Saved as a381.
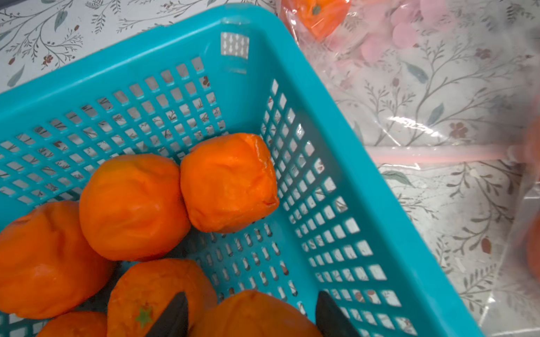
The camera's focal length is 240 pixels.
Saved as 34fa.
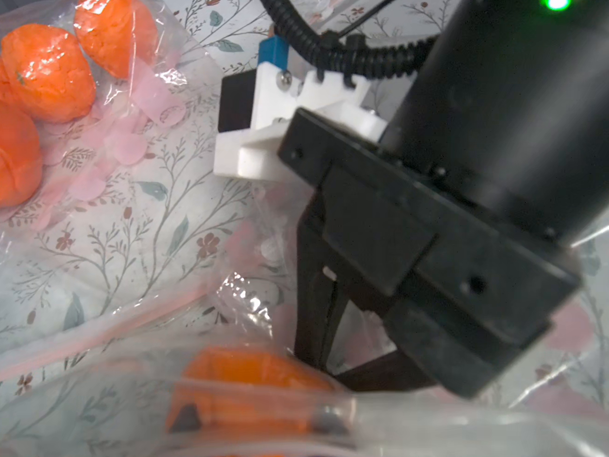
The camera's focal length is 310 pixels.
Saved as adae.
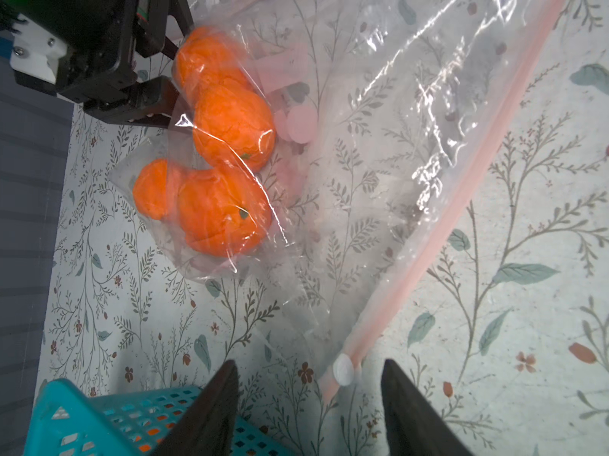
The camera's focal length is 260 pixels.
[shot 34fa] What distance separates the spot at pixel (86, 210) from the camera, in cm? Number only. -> 20.7
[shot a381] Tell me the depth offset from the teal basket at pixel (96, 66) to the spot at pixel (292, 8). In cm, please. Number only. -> 8.9
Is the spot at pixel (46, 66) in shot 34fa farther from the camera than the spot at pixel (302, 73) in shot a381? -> Yes.
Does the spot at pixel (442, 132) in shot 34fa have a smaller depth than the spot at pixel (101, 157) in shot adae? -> Yes.
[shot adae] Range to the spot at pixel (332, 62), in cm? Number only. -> 22.2
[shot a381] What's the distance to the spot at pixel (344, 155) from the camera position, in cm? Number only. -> 10.9
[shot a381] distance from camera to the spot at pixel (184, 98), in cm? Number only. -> 15.8
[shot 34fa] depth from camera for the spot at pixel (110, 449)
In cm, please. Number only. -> 13.3
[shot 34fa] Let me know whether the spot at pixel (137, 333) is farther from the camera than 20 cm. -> No.
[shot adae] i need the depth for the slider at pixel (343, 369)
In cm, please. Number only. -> 18.9
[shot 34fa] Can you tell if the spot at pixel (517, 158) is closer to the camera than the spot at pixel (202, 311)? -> Yes.
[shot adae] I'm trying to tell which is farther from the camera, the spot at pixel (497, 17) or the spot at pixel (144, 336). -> spot at pixel (144, 336)
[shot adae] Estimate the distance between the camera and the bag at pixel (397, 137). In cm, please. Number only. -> 18.9
